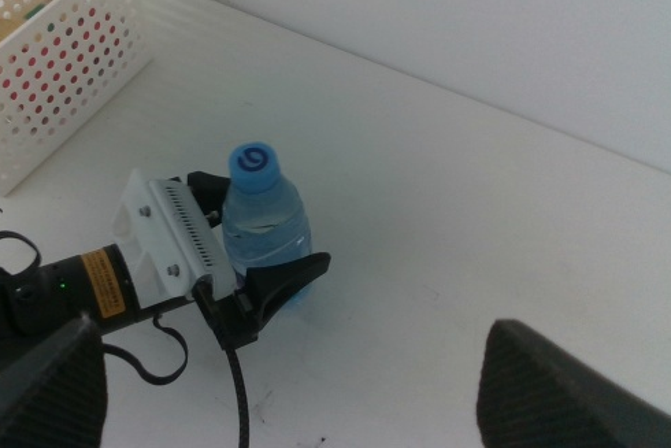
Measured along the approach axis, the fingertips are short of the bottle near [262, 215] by 0.271 m.
